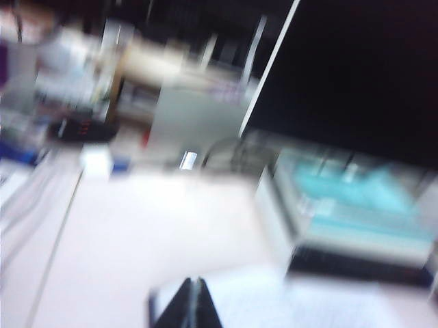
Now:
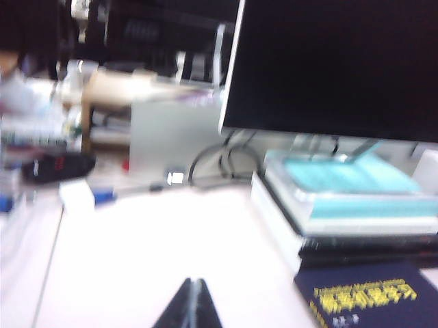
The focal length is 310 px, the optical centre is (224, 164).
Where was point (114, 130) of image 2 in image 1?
[139, 104]
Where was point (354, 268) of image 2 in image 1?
[340, 279]
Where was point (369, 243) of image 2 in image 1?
[360, 259]
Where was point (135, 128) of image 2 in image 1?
[160, 110]
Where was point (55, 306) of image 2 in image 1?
[65, 262]
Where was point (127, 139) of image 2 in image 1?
[150, 117]
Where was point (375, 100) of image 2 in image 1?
[396, 126]
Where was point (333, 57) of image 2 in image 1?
[364, 79]
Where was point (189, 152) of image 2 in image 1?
[206, 138]
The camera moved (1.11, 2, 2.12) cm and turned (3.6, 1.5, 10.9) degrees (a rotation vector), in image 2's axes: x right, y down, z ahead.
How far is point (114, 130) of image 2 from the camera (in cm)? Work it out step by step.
Same point in image 1: (139, 104)
Lens distortion: small
With the camera's turn undone = (139, 104) rotated by (-3.6, -1.5, -10.9) degrees = (123, 141)
Shift in y = 141 - 130 = 11 px
Pixels from centre = 141 - 164 = -23 px
Depth = (focal length × move down - pixels from centre × move ahead) / shift = (310 × 2 - (-23) × 2.12) / 11 = (620 - (-48.76)) / 11 = 668.76 / 11 = 60.8 cm
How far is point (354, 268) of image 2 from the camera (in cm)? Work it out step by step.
Same point in image 1: (340, 279)
Lens distortion: small
With the camera's turn undone = (340, 279) rotated by (-3.6, -1.5, -10.9) degrees = (355, 276)
Shift in y = 276 - 268 = 8 px, too small to triangulate
Estimated depth ≈ 45.1 cm
